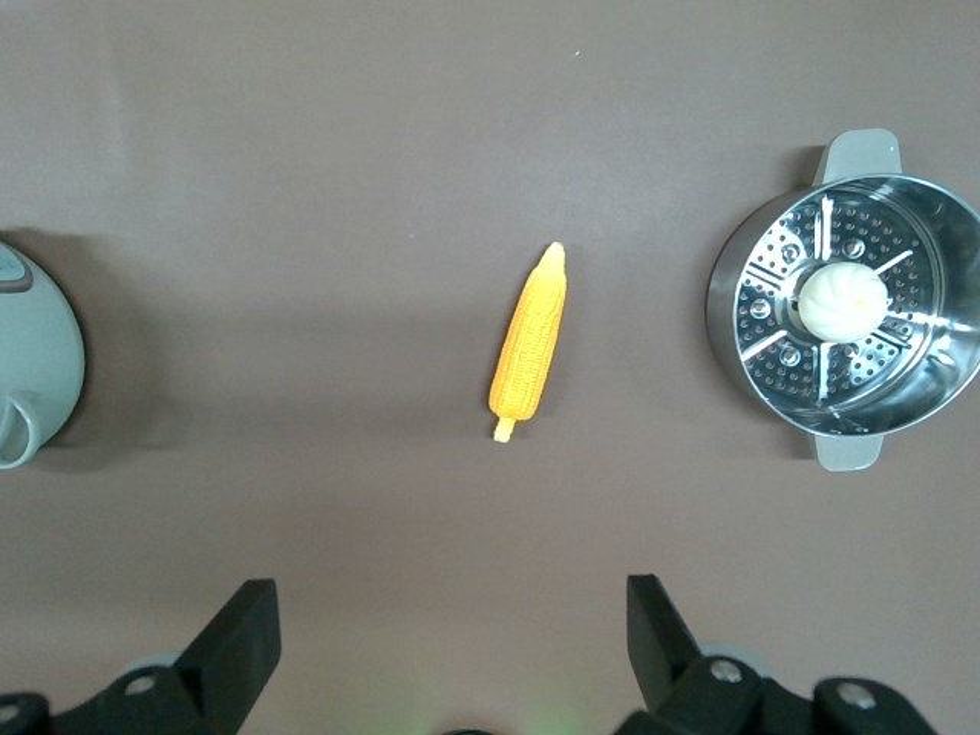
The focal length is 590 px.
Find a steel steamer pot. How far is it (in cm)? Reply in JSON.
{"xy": [729, 328], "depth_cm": 54.9}
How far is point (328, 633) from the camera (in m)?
0.709
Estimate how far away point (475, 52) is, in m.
0.566
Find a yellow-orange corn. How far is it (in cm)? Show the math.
Location: (530, 349)
Opposite edges: (501, 441), (558, 242)
Size in pixels = √((558 − 501)² + (441 − 242)²) = 207 px
True size ≈ 21.4 cm
Distance from the camera = focal length × true size ÷ size in pixels = 590 × 21.4 ÷ 207 = 61.0 cm
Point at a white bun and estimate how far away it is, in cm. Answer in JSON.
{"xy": [838, 300], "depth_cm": 56.0}
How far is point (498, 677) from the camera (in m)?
0.714
